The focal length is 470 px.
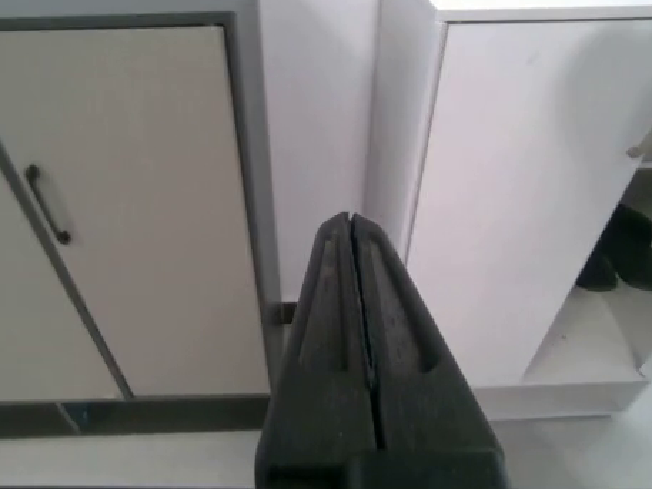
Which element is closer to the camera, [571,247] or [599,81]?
[599,81]

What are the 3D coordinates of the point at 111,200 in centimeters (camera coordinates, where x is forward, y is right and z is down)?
(49.7, -23.1, -4.7)

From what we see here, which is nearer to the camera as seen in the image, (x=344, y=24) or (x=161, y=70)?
(x=161, y=70)

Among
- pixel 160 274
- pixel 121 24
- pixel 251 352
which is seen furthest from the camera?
pixel 251 352

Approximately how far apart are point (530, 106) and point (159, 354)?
0.581 meters

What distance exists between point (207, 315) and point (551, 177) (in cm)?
45.4

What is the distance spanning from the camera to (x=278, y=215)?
34.31 inches

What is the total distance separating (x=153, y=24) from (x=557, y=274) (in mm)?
557

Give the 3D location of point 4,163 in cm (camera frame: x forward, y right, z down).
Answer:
(46.2, -32.4, -8.2)

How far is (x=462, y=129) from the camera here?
1.536 ft

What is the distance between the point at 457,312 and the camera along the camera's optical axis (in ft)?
2.199

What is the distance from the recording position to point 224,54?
401 millimetres

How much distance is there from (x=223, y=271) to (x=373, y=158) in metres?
0.307

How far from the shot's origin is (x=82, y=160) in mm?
464

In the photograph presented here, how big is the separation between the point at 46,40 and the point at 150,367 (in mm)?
483

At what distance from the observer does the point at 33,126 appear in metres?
0.438

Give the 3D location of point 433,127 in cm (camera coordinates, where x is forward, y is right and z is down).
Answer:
(46.3, 10.3, -11.4)

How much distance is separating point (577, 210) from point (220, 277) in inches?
16.98

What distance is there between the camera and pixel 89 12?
1.247ft

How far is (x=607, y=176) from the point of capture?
20.65 inches

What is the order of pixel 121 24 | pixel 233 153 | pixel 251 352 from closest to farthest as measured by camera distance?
pixel 121 24 < pixel 233 153 < pixel 251 352

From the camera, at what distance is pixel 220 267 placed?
0.568 meters

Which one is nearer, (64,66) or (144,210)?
(64,66)
